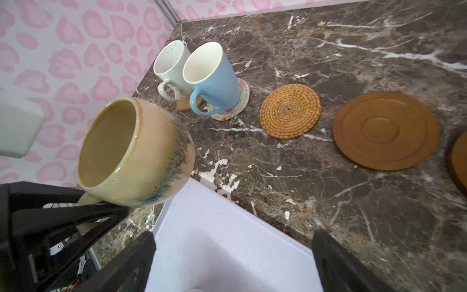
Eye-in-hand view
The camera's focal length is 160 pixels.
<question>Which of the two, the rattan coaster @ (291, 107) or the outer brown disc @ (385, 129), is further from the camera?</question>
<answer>The rattan coaster.</answer>
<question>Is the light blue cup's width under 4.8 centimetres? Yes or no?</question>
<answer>No.</answer>
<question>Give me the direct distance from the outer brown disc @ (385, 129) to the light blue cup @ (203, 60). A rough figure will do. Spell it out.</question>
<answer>Thirty-one centimetres.</answer>
